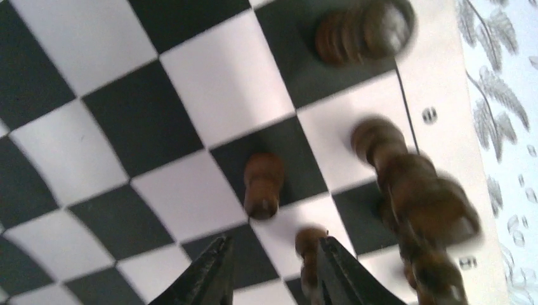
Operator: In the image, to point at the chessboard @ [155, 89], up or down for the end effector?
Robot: up
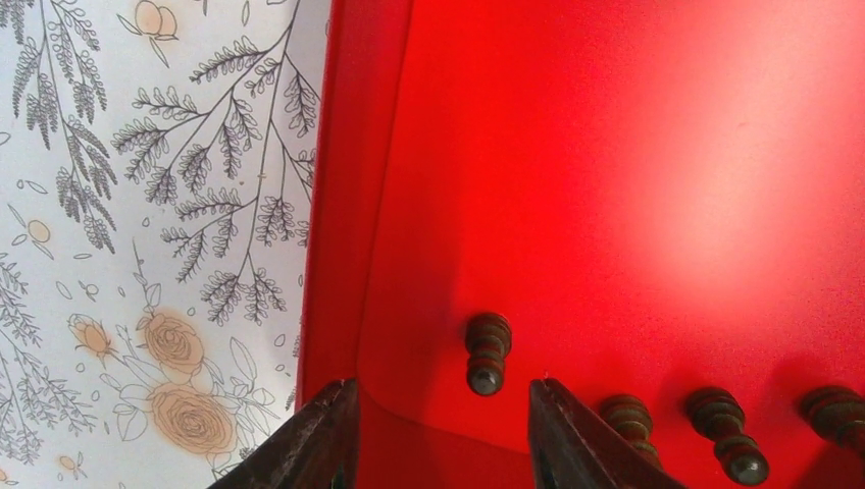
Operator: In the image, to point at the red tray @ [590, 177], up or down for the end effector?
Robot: up
